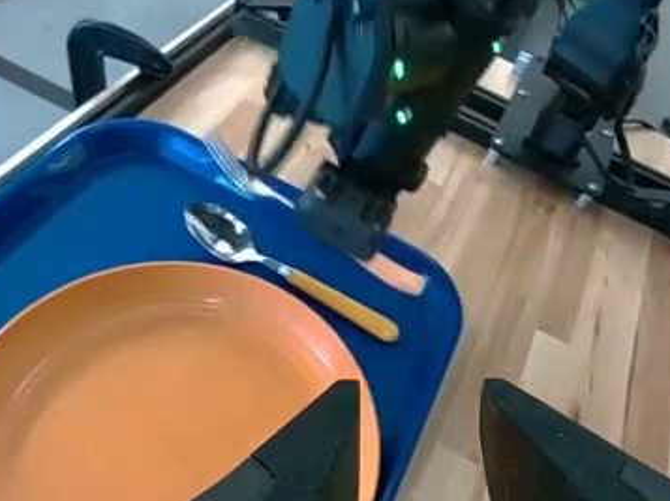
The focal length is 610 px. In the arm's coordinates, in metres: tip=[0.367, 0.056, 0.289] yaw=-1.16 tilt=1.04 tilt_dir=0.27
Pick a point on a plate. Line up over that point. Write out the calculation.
Plate: pixel (162, 363)
Spot straight below the gripper: below the image
Gap right in the image ≈ -0.093 m
Gap up in the image ≈ 0.176 m
Image right, in the arm's axes = (cos(yaw), sin(yaw)) = (cos(-1.16), sin(-1.16)) = (0.399, -0.917)
Image up, in the arm's axes = (-sin(yaw), cos(yaw)) = (0.917, 0.399)
Move = gap right × image right + gap up × image up = -0.093 × (0.399, -0.917) + 0.176 × (0.917, 0.399) = (0.124, 0.156) m
New position = tip + move = (0.367, 0.056) + (0.124, 0.156) = (0.491, 0.212) m
Distance to move = √(0.124² + 0.156²) = 0.199 m
Already lined up (within 0.02 m)? 0.199 ≥ 0.02, so no
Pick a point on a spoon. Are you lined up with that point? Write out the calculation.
Spoon: pixel (214, 226)
Spot straight below the gripper: below the image
Gap right in the image ≈ -0.079 m
Gap up in the image ≈ 0.308 m
Image right, in the arm's axes = (cos(yaw), sin(yaw)) = (cos(-1.16), sin(-1.16)) = (0.399, -0.917)
Image up, in the arm's axes = (-sin(yaw), cos(yaw)) = (0.917, 0.399)
Move = gap right × image right + gap up × image up = -0.079 × (0.399, -0.917) + 0.308 × (0.917, 0.399) = (0.251, 0.195) m
New position = tip + move = (0.367, 0.056) + (0.251, 0.195) = (0.618, 0.251) m
Distance to move = √(0.251² + 0.195²) = 0.318 m
Lined up (within 0.02 m)? 0.318 ≥ 0.02, so no
